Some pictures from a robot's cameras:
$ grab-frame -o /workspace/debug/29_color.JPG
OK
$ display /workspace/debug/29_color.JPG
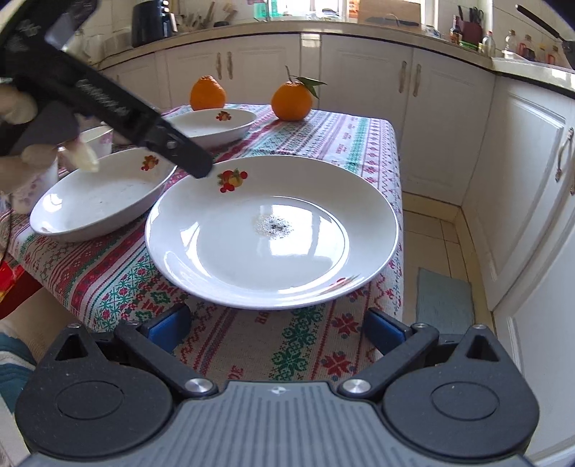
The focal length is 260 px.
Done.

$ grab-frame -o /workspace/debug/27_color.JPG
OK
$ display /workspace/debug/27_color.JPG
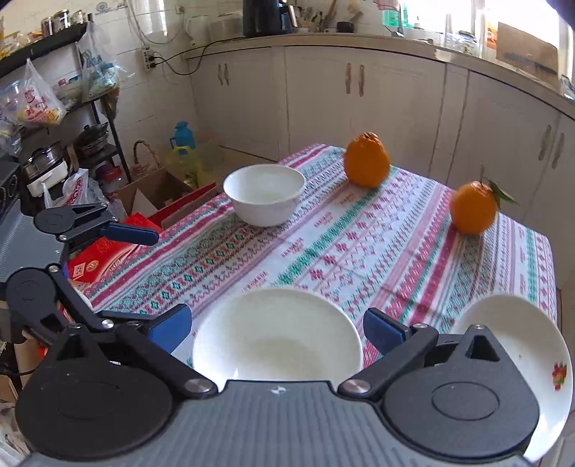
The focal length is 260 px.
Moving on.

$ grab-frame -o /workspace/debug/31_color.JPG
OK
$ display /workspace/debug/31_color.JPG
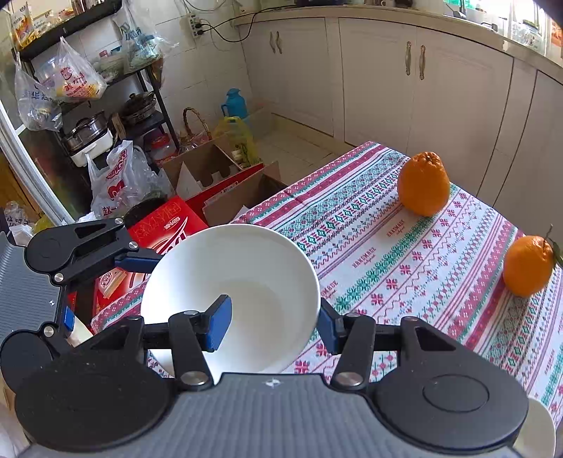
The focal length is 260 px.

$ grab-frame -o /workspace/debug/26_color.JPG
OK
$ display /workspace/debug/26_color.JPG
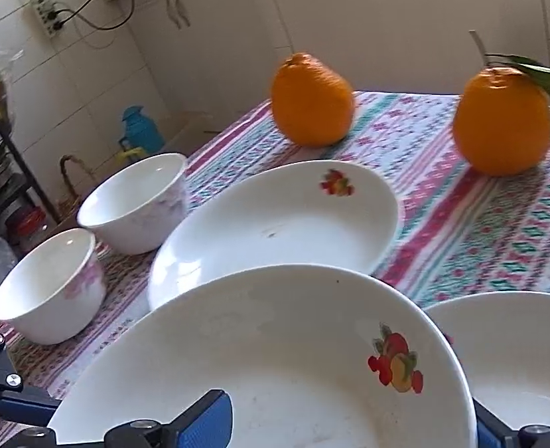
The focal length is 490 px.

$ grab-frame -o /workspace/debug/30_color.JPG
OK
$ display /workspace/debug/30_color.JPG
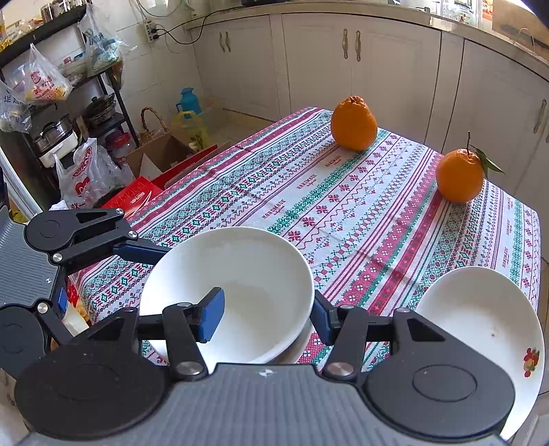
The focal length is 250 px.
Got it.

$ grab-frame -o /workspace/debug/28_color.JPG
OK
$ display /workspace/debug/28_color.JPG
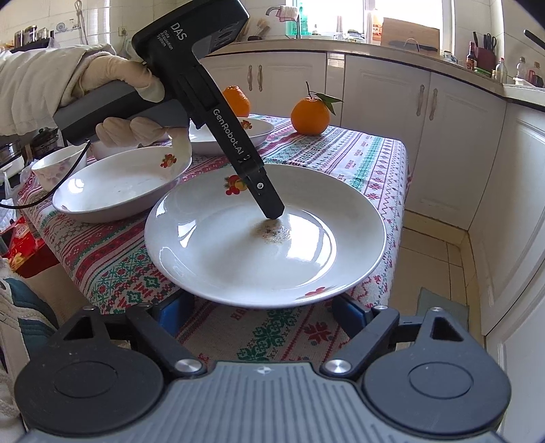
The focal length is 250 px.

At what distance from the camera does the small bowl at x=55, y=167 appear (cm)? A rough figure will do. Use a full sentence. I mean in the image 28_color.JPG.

The camera sees the small bowl at x=55, y=167 at a depth of 27 centimetres.

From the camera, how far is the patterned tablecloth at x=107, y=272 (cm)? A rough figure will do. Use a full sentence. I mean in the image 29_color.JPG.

The distance between the lens and the patterned tablecloth at x=107, y=272 is 18 centimetres.

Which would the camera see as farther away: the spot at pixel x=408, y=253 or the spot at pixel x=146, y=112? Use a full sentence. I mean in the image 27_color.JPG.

Between the spot at pixel x=408, y=253 and the spot at pixel x=146, y=112, the greater distance from the camera belongs to the spot at pixel x=146, y=112.

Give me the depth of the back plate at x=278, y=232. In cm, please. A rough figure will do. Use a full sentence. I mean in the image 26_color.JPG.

The estimated depth of the back plate at x=278, y=232 from the camera is 39 centimetres.

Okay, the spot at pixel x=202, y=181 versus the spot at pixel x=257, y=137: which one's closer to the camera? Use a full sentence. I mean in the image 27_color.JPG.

For the spot at pixel x=202, y=181 versus the spot at pixel x=257, y=137, closer to the camera is the spot at pixel x=202, y=181.

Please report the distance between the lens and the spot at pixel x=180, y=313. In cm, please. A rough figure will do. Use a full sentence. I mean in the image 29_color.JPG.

The distance from the camera to the spot at pixel x=180, y=313 is 12 centimetres.

